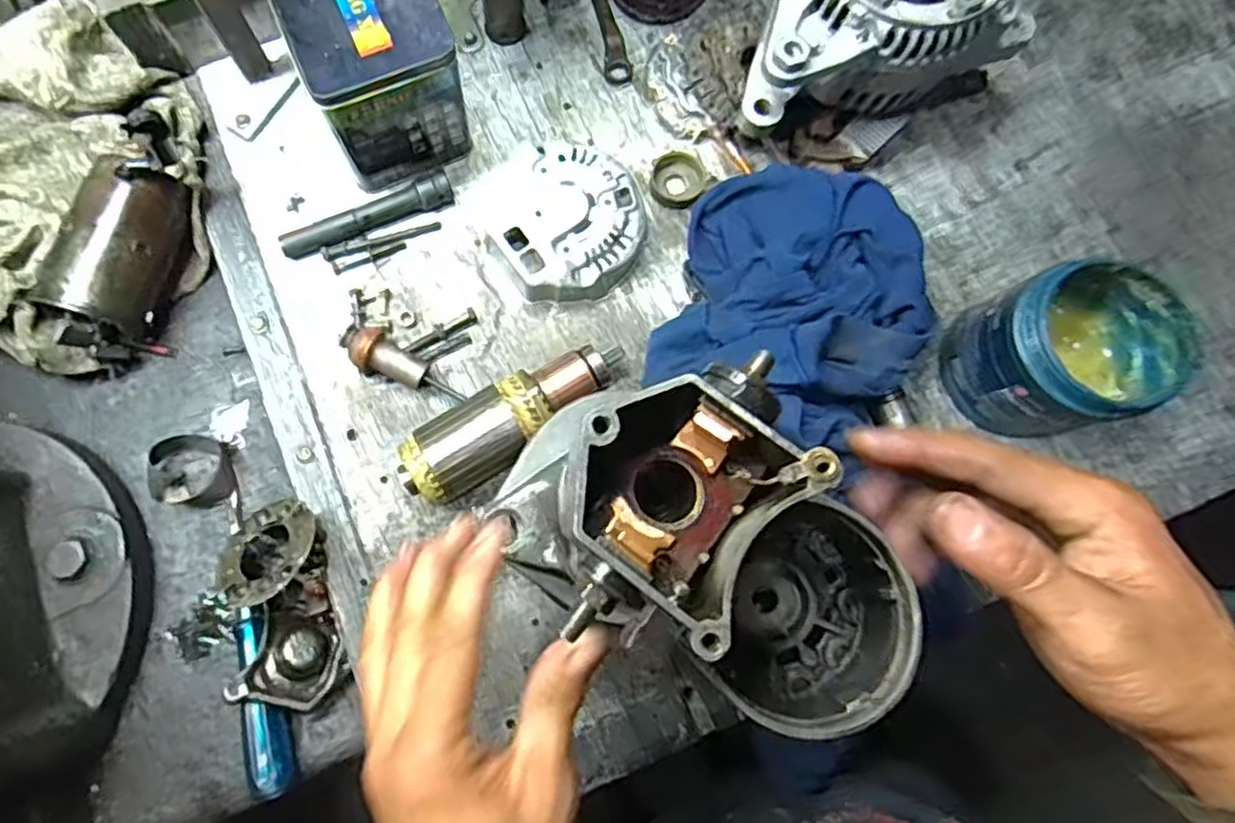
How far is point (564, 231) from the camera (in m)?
0.50
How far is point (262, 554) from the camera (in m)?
0.46
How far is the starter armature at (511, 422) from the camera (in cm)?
47.4
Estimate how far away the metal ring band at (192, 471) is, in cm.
50.9
